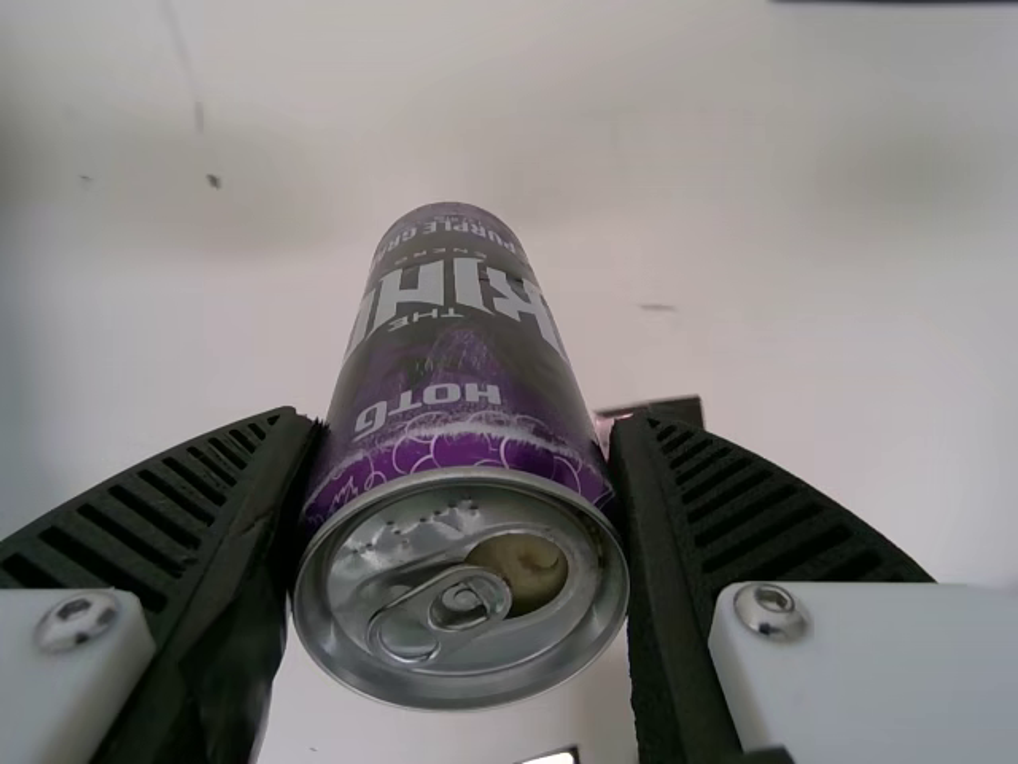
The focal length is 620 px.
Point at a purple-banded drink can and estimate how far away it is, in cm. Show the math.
Pixel: (465, 580)
Endpoints: (324, 445), (604, 470)
Size in pixels = √((604 − 324)² + (470 − 445)²) = 281 px
True size ≈ 4.8 cm
Depth = focal length × true size / size in pixels = 620 × 4.8 / 281 = 10.6 cm
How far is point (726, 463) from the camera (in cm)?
9.9
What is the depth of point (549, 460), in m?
0.10
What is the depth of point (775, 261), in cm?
40.2
